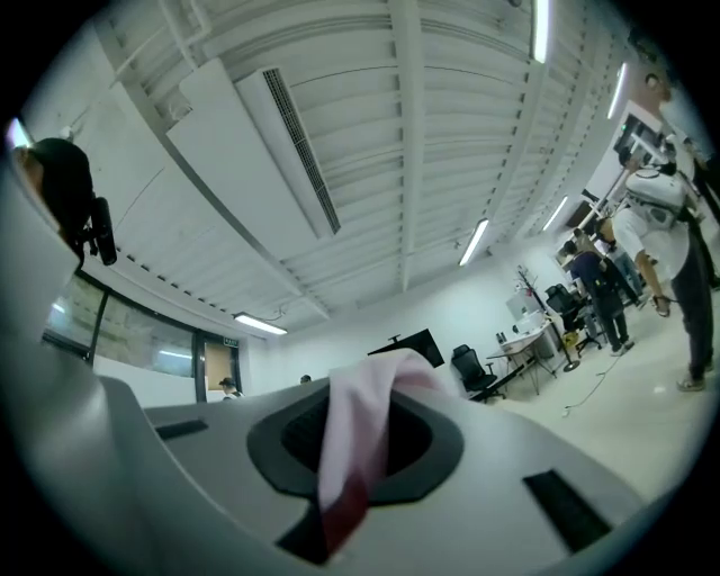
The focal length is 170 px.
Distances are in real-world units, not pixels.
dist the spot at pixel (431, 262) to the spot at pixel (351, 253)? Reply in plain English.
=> Estimated: 1.88 metres.
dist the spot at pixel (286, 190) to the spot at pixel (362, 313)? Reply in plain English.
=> Estimated: 2.96 metres.
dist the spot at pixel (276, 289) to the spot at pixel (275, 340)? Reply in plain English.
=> Estimated: 1.83 metres.
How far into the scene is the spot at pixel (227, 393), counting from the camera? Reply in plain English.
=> The spot at pixel (227, 393) sits about 1.84 metres away.
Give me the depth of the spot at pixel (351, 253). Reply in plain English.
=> Around 2.44 metres.
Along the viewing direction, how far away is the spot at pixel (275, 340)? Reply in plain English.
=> It's 3.71 metres away.
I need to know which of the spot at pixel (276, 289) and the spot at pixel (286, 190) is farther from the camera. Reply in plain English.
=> The spot at pixel (276, 289) lies farther out.
